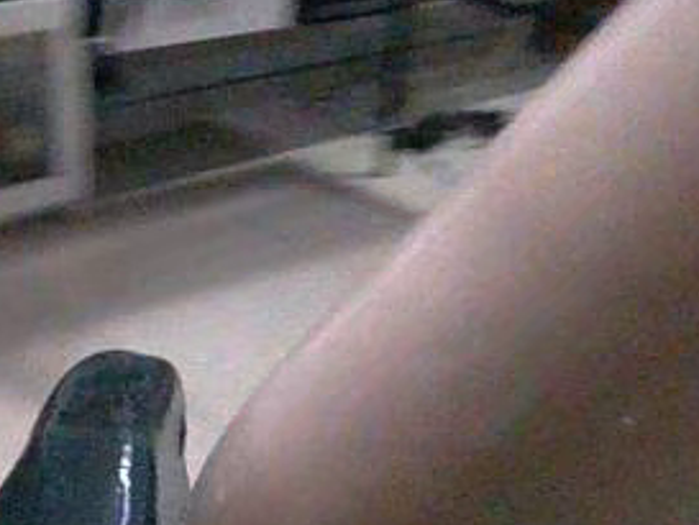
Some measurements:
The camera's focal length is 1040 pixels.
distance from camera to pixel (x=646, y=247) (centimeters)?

6.6 centimeters.

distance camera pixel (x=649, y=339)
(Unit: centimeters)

It's 6.6 centimeters away.

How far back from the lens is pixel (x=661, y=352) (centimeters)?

I'd say 6.6 centimeters.

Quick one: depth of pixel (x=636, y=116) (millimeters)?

68 millimeters, roughly.

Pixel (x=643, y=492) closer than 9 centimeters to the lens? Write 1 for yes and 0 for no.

1

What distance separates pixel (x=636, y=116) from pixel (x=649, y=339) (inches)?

roughly 0.6 inches

